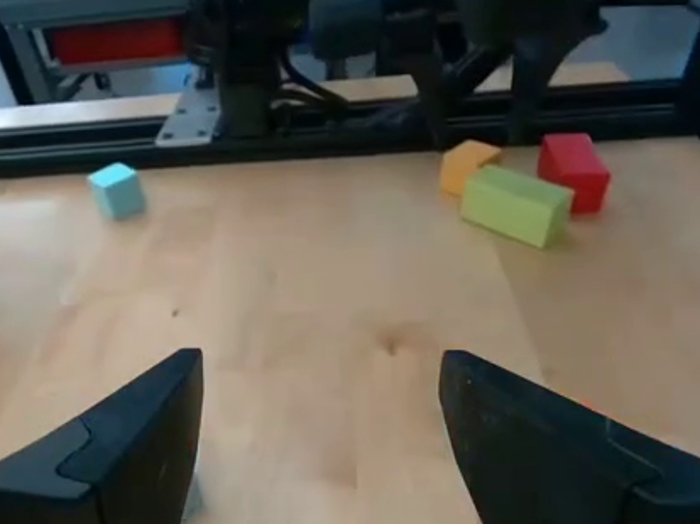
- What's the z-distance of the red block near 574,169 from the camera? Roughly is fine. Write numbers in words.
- Fourteen inches.
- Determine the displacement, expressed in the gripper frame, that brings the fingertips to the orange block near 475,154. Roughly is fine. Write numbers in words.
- Right by five inches, up by zero inches, forward by twelve inches.
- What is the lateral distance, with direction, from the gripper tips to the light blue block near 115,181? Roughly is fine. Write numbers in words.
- Left by five inches.
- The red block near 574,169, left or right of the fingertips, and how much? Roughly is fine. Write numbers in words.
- Right by seven inches.
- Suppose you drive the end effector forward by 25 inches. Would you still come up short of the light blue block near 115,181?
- No.
